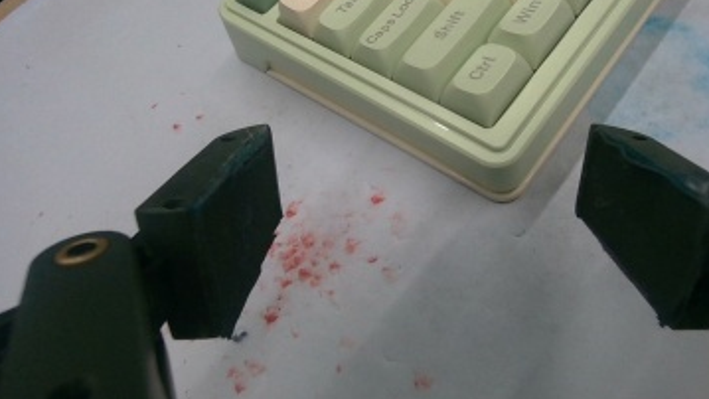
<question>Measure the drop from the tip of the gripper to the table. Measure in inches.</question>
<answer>1.2 in</answer>
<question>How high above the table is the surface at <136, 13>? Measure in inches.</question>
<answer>0.0 in</answer>
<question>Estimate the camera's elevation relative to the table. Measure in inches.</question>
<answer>4.8 in</answer>
